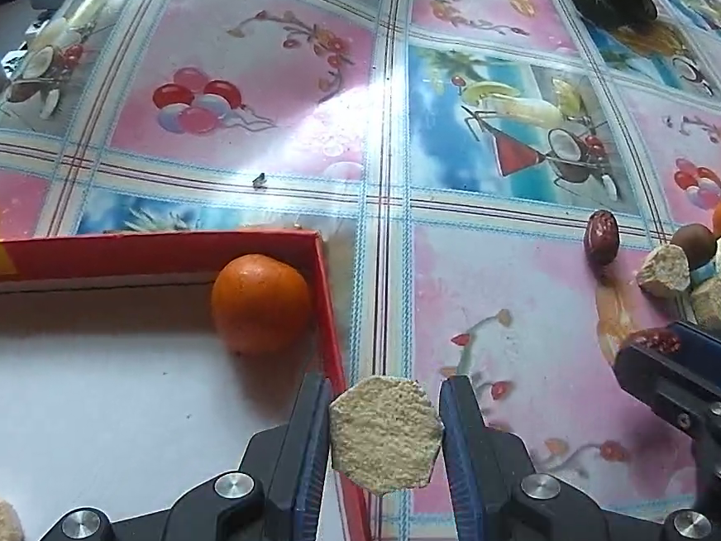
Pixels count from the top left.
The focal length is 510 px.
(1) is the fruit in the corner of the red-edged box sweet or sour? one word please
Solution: unknown
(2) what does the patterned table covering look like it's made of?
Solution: shiny plastic or vinyl
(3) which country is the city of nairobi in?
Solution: kenya
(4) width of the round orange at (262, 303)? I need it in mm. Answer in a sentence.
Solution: Width-wise, the round orange at (262, 303) comes in at 34 mm.
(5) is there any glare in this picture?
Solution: yes, there's a bright patch of light reflecting off the tablecloth near the top.
